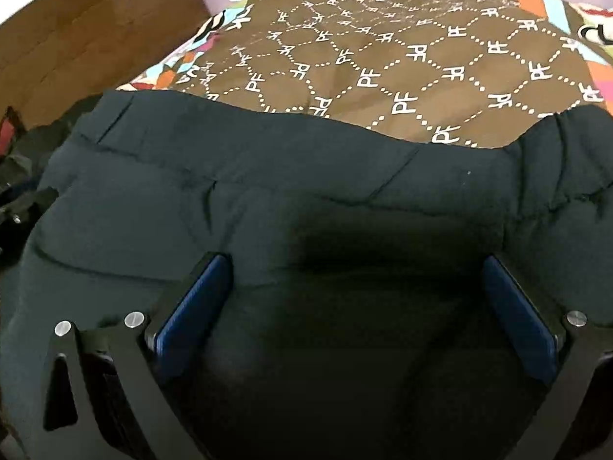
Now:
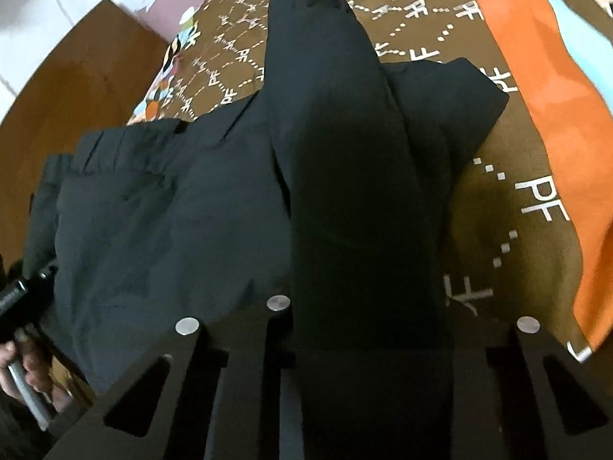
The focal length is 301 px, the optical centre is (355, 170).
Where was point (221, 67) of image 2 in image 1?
[269, 73]
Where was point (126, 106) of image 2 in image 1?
[138, 59]
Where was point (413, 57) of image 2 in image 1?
hidden
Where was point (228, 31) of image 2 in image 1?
[287, 32]
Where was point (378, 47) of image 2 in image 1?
hidden
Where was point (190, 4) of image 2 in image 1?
out of view
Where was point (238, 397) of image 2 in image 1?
on the gripper
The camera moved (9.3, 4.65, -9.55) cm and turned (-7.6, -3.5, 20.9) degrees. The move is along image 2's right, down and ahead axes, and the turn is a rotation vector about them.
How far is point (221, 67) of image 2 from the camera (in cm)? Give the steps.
Same point in image 1: (269, 73)
Lens distortion: too large to triangulate
Depth ≈ 48.3 cm
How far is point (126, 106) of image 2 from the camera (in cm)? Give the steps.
Same point in image 1: (138, 59)
Lens distortion: too large to triangulate
Depth ≈ 97.0 cm
